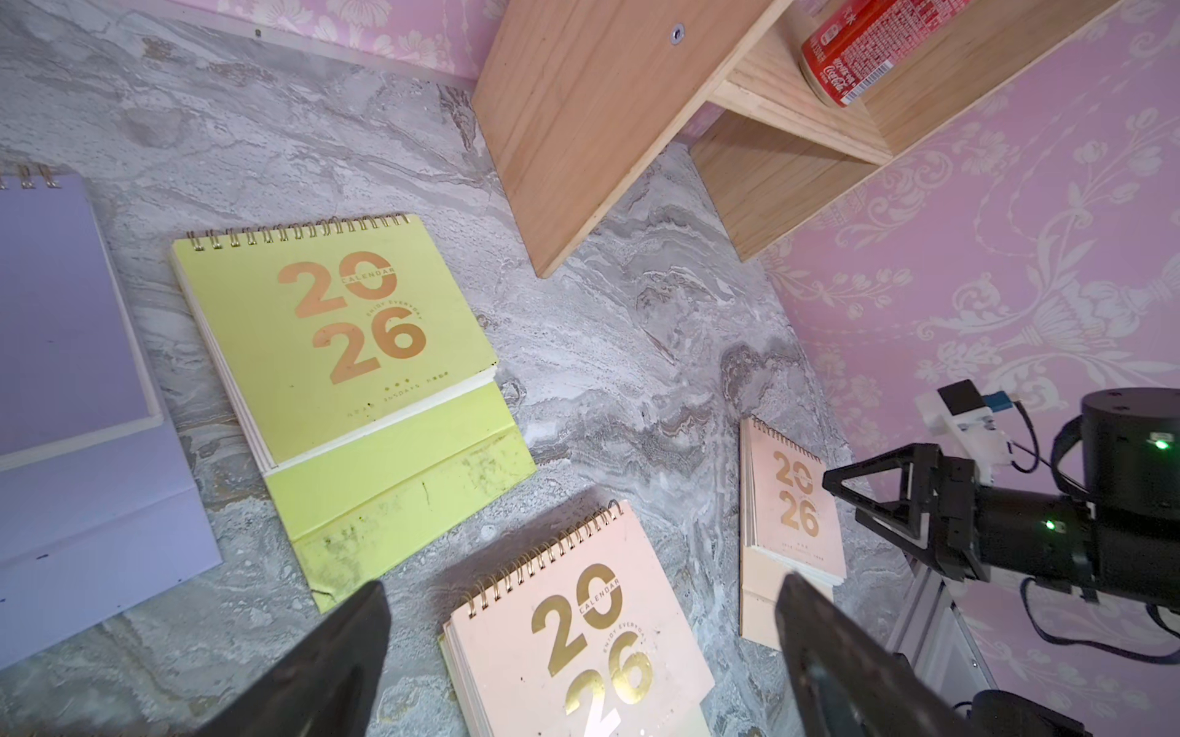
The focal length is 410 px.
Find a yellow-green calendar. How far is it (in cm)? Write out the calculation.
Pixel: (354, 357)
Opposite edges: (296, 224), (432, 539)
Size in the image = √((432 - 296)² + (539 - 224)²) = 343 px
Actual size ≈ 21.5 cm
Distance from the camera = focal length · actual size / size in the image = 410 · 21.5 / 343 = 25.7 cm
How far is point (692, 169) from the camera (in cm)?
66.6
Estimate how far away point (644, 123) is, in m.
0.276
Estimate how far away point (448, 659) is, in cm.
23.8
